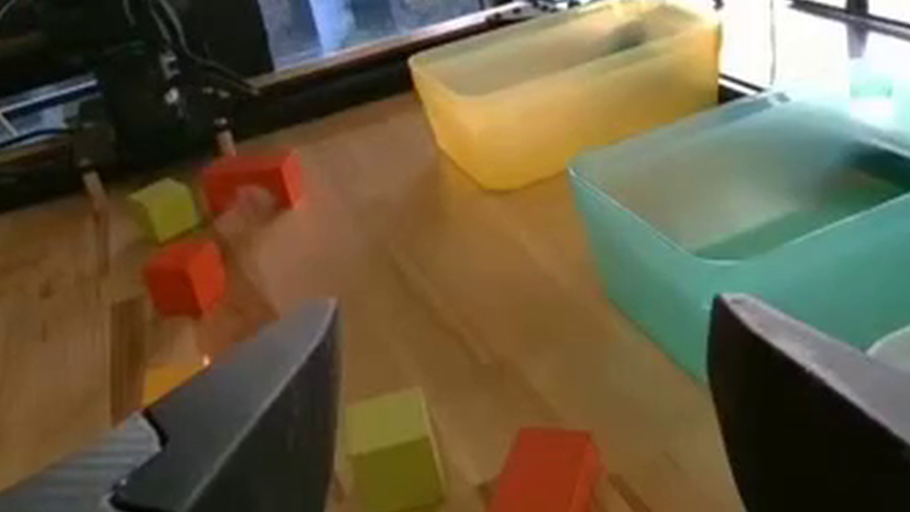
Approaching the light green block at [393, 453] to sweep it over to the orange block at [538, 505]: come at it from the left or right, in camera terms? Left.
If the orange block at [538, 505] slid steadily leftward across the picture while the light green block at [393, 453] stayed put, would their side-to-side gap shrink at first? Yes.
